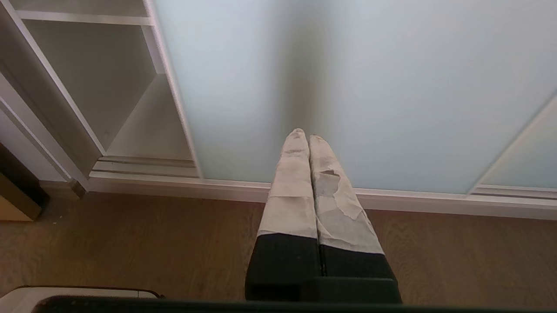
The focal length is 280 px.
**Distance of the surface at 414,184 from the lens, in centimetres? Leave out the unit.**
77.6

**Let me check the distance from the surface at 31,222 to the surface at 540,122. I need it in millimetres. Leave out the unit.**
1313

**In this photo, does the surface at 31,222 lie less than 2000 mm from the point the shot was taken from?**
Yes.

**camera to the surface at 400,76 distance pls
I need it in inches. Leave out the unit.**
20.9

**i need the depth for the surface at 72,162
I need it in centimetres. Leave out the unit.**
76.9

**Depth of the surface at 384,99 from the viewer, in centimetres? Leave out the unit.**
57.1

